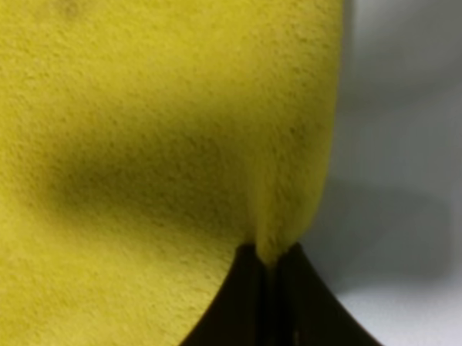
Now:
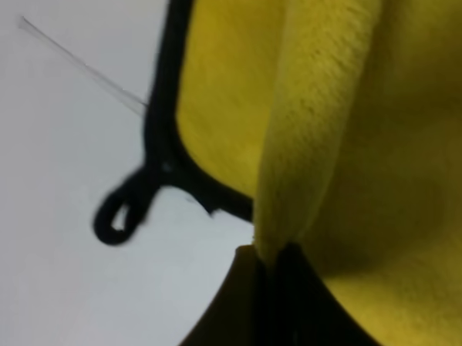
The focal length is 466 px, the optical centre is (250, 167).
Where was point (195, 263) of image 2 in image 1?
out of view
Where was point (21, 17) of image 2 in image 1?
out of view
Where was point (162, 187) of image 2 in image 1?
out of view
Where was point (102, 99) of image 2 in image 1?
out of view
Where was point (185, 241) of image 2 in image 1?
out of view
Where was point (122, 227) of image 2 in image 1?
out of view
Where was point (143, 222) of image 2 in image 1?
out of view
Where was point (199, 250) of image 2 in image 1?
out of view
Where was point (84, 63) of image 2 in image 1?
out of view
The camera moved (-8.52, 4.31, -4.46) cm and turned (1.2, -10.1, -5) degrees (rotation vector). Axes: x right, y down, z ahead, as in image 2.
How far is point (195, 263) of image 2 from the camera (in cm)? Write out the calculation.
In image 1: out of view, so can't triangulate
Estimated depth ≈ 21.5 cm
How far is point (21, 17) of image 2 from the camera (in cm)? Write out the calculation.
In image 1: out of view, so can't triangulate
Estimated depth ≈ 23.5 cm
